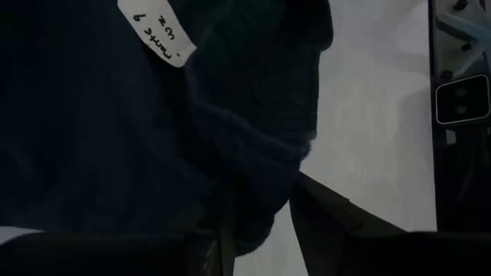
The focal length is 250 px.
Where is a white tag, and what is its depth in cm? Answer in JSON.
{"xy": [149, 14], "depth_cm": 16.1}
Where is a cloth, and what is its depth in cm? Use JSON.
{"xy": [132, 131], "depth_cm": 15.7}
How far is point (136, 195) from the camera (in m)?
0.152
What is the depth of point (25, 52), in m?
0.150
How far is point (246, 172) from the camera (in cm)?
10.2
